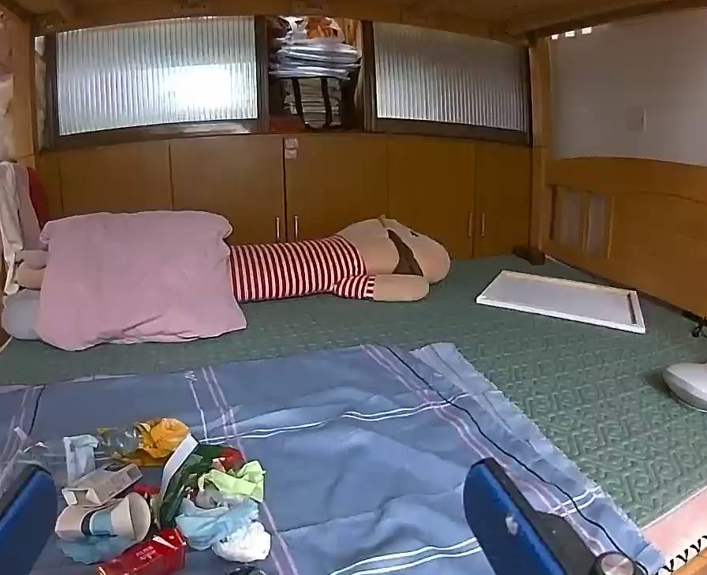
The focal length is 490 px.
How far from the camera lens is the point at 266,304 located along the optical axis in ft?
4.297

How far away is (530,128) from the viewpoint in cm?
192.4

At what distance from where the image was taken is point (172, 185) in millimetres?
1523

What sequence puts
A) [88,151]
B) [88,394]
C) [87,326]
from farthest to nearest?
[88,151] → [87,326] → [88,394]

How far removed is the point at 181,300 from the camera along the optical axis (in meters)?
1.066

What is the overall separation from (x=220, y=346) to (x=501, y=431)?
60.6 centimetres

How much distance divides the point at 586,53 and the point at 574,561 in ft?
6.660

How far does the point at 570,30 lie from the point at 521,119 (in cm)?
46.8

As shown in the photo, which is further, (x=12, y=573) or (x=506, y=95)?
(x=506, y=95)

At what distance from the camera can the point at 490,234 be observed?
1940 mm

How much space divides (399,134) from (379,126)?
78mm

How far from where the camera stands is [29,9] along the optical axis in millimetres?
1103

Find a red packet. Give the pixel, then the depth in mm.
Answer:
(143, 562), 358 mm

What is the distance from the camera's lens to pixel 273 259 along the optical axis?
1.348m

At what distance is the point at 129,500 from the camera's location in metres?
0.430

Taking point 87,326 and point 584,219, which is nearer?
point 87,326

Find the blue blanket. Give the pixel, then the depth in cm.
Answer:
[391,448], 64.7 cm

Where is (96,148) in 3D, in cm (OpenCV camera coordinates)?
(-83.7, -48.5, 141.6)

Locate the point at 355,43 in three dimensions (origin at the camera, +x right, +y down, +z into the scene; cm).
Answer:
(4.1, -100.4, 183.2)
